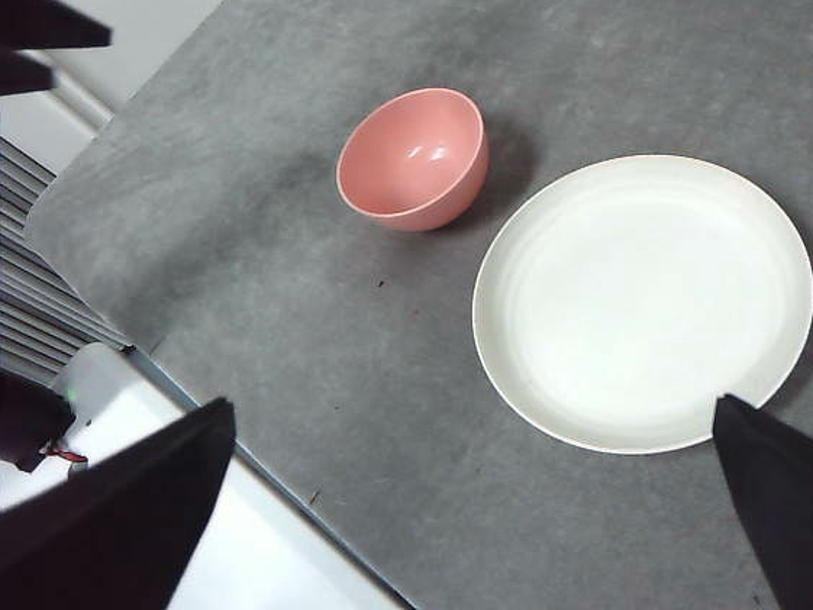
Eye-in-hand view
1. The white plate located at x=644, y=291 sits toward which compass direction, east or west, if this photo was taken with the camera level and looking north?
East
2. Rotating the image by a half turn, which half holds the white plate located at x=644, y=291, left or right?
Left
